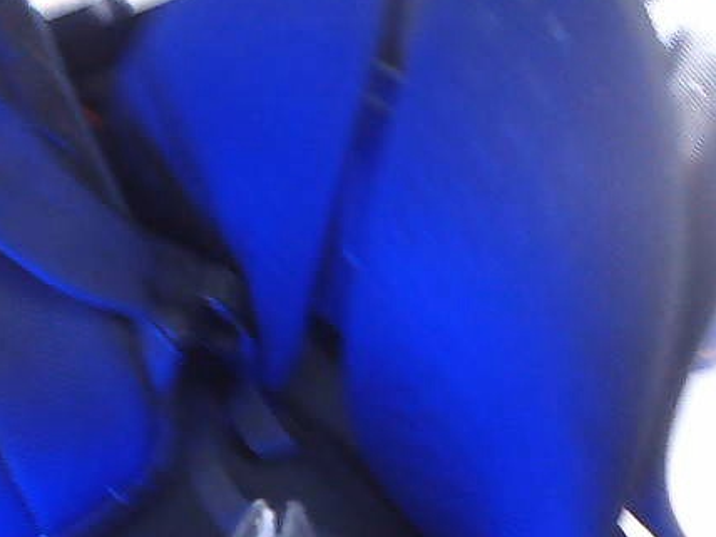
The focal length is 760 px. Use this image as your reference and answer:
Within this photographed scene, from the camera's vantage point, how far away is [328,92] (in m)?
0.405

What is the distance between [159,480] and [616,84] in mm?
418

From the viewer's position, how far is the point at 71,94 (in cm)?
47.9

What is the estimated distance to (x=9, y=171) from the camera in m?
0.426

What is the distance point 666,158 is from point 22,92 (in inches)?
14.38

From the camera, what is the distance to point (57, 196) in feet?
1.456

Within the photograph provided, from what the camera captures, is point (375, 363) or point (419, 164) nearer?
point (419, 164)

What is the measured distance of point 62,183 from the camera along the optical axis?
445 mm

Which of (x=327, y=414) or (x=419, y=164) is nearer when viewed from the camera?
(x=419, y=164)

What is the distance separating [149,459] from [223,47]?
274 millimetres

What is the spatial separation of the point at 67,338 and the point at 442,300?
9.26 inches

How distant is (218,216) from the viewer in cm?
50.5

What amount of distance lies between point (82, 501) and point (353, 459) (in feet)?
0.590

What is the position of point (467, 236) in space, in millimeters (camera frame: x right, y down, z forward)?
(51, -15, 354)

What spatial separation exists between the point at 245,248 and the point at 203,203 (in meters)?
0.042

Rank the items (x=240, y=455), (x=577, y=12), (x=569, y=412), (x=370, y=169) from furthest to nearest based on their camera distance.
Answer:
(x=240, y=455) > (x=370, y=169) > (x=569, y=412) > (x=577, y=12)

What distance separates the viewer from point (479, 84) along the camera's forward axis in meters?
0.319

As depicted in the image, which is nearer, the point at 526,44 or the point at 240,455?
the point at 526,44

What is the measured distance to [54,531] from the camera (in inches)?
19.38

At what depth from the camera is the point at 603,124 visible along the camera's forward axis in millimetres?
284

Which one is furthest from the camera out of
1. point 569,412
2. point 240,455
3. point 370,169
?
point 240,455

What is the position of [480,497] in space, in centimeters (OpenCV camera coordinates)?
(6.5, 12.0, 41.1)

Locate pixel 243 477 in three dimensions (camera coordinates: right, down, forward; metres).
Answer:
(-0.080, 0.146, 0.546)
